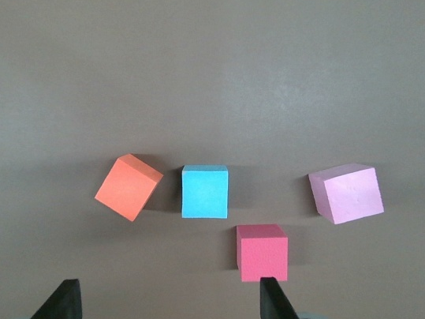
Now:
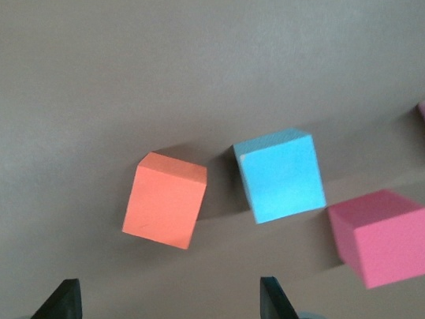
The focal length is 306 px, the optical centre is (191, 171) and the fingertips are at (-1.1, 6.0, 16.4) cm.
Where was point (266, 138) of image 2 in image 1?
[205, 166]
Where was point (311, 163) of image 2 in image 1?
[224, 189]
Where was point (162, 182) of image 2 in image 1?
[130, 173]
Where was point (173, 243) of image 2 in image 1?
[125, 215]
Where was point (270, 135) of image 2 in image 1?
[209, 165]
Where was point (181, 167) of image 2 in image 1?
[145, 169]
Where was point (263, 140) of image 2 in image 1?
[202, 167]
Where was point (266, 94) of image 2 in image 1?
[215, 139]
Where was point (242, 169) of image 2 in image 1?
[182, 180]
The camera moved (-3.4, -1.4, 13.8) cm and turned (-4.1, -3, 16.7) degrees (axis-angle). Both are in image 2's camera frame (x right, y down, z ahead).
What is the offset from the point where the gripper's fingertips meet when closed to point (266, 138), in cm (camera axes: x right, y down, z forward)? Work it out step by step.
Match in image 1: (205, 166)
Lens distortion: small
With the camera's turn undone = (205, 166) rotated by (4.1, 3, -16.7) degrees = (216, 138)
Shift in x = 216 - 266 = -50 px
Pixels from centre = 216 - 191 = 25 px
Depth = (focal length * move right - pixels from centre * move ahead) / shift = (306 * (-3.4) - 25 * 13.8) / (-50) = (-1040.4 - 345) / (-50) = -1385.4 / (-50) = 27.7 cm
Right of the camera = (x - centre x) * depth / focal length = (266 - 191) * 27.7 / 306 = 6.8 cm
Down from the camera = (y - centre y) * depth / focal length = (138 - 171) * 27.7 / 306 = -3.0 cm
From the fingertips = (right, down, depth) - fingertips = (6.8, -3.0, 27.7) - (-1.1, 6.0, 16.4) = (7.9, -9.0, 11.3) cm
Between the fingers? no
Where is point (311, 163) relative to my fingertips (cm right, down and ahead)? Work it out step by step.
Match in image 1: (224, 189)
Lens distortion: small
With the camera's turn undone = (224, 189) rotated by (4.1, 3, -16.7) degrees = (241, 155)
Shift in x = 241 - 311 = -70 px
Pixels from centre = 241 - 191 = 50 px
Depth = (focal length * move right - pixels from centre * move ahead) / shift = (306 * (-3.4) - 50 * 13.8) / (-70) = (-1040.4 - 690) / (-70) = -1730.4 / (-70) = 24.7 cm
Right of the camera = (x - centre x) * depth / focal length = (311 - 191) * 24.7 / 306 = 9.7 cm
Down from the camera = (y - centre y) * depth / focal length = (163 - 171) * 24.7 / 306 = -0.6 cm
From the fingertips = (right, down, depth) - fingertips = (9.7, -0.6, 24.7) - (-1.1, 6.0, 16.4) = (10.8, -6.6, 8.3) cm
Between the fingers? no
